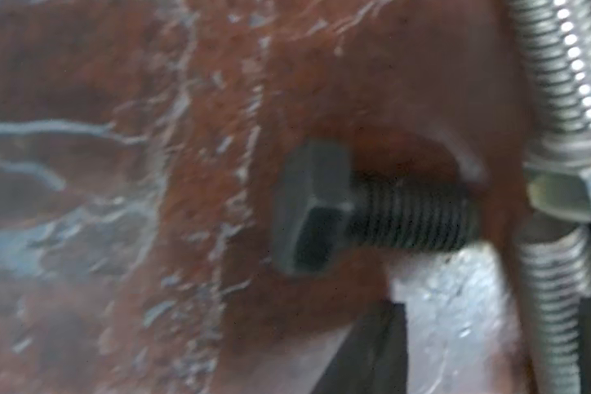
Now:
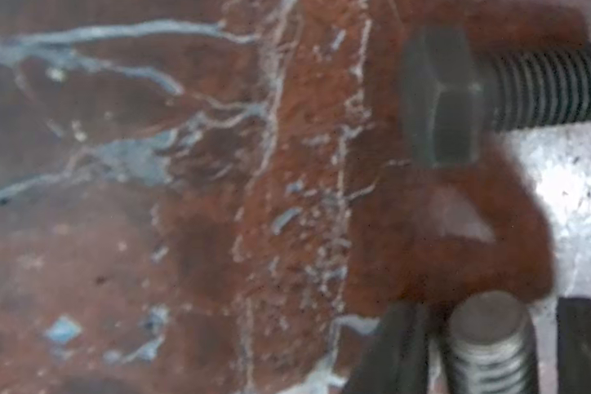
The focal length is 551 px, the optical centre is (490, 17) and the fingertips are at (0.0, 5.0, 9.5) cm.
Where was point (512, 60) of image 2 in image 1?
[386, 185]
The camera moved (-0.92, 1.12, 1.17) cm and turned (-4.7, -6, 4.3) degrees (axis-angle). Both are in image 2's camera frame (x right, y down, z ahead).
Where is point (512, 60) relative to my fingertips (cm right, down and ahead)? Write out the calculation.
Match in image 1: (386, 185)
Lens distortion: small, but non-square pixels can throw off triangulation
Depth by eye ~ 7.9 cm
Right of the camera = (x - centre x) * depth / focal length = (512 - 490) * 7.9 / 551 = 0.3 cm
Down from the camera = (y - centre y) * depth / focal length = (60 - 17) * 7.9 / 551 = 0.6 cm
Offset = (right, down, depth) - fingertips = (0.3, 0.6, 7.9) - (0.0, 5.0, 9.5) = (0.3, -4.4, -1.6) cm
If I closed now, would that point be between the fingertips? no
